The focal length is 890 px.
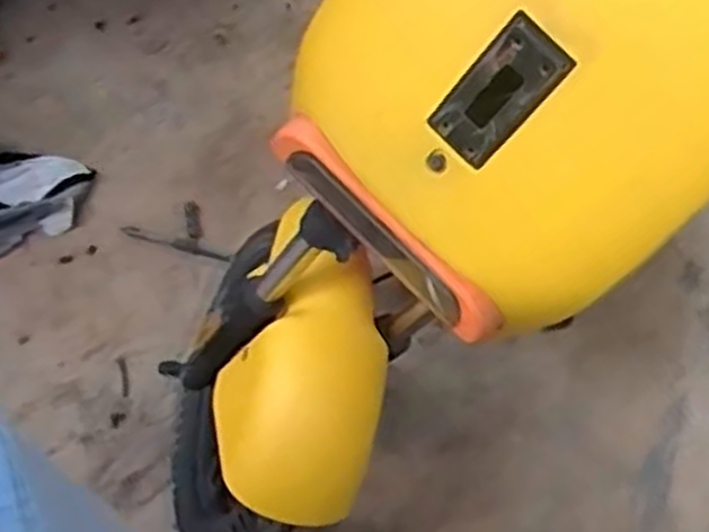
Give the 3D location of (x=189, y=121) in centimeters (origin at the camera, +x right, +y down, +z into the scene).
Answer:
(-26.3, -23.3, 142.8)

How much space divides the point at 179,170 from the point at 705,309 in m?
0.819

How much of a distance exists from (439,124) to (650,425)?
0.742 metres

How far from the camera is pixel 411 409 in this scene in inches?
46.92

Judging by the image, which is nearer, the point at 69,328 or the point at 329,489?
the point at 329,489

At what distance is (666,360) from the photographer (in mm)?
1226

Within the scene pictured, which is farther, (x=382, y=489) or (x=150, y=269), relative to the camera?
(x=150, y=269)

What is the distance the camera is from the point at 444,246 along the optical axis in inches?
24.75

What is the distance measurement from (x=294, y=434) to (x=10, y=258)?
2.127ft

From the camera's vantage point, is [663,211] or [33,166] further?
[33,166]

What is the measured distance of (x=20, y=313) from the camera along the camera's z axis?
1248mm

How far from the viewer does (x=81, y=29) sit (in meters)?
1.488

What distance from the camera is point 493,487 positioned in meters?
1.098

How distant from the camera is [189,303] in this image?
124.5 cm

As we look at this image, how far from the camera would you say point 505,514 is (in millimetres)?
1082

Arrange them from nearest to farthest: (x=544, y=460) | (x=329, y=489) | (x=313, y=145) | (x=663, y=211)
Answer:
(x=663, y=211) → (x=313, y=145) → (x=329, y=489) → (x=544, y=460)

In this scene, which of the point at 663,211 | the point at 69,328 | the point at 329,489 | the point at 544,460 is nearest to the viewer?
the point at 663,211

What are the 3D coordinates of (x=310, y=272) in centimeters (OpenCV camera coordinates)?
(-4.0, 0.6, 82.3)

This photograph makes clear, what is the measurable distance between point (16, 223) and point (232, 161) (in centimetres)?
32.3

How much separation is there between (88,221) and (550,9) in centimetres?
94.5

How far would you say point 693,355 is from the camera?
1236mm

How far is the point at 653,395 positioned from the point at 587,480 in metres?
0.173

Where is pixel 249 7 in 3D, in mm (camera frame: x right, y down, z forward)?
(-182, -452, 1544)
